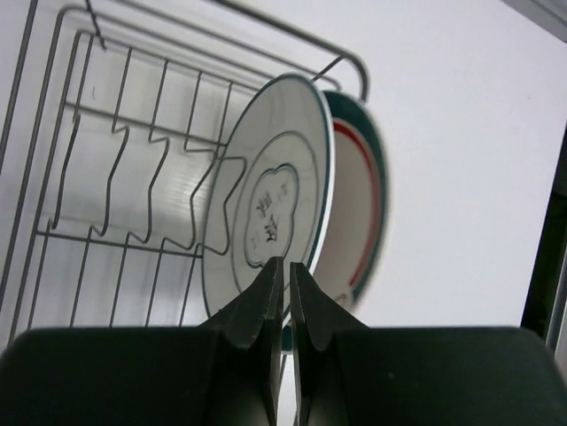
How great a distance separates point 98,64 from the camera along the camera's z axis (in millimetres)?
308

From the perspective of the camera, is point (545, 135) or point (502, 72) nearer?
point (502, 72)

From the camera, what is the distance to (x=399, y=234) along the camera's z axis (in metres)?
0.438

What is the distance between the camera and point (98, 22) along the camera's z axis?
307 mm

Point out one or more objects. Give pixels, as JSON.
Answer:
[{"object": "green-and-red band", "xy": [374, 169]}]

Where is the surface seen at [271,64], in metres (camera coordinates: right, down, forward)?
(-0.019, -0.160, 0.363)

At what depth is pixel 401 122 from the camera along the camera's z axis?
16.86 inches

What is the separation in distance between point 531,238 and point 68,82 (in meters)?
0.628

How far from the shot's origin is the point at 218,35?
1.109 ft

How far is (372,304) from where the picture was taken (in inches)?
16.96

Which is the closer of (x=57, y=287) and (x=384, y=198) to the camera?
(x=384, y=198)

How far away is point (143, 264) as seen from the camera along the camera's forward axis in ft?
1.086

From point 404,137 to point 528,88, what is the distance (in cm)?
24.0

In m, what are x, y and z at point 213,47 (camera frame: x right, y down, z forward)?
(-0.075, -0.167, 0.341)

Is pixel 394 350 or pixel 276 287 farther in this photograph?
pixel 276 287

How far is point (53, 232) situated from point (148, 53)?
182mm

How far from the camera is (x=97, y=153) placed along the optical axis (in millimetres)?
312

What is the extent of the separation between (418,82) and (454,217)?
0.603 feet
